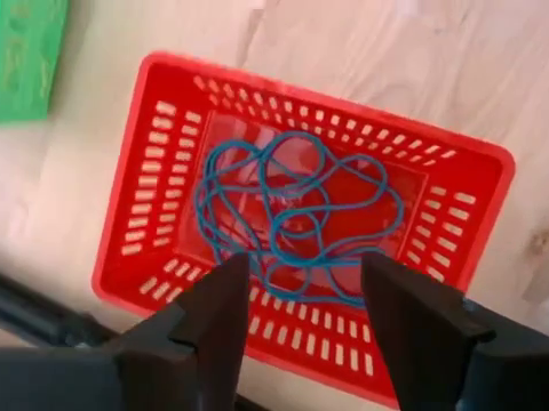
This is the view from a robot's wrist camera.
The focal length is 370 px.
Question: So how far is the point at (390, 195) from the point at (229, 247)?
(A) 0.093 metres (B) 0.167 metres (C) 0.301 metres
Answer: (A) 0.093 metres

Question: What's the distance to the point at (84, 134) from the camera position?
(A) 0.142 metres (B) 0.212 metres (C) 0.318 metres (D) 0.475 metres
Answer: (B) 0.212 metres

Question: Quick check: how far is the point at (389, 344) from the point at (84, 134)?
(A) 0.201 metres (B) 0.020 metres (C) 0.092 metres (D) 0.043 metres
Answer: (A) 0.201 metres

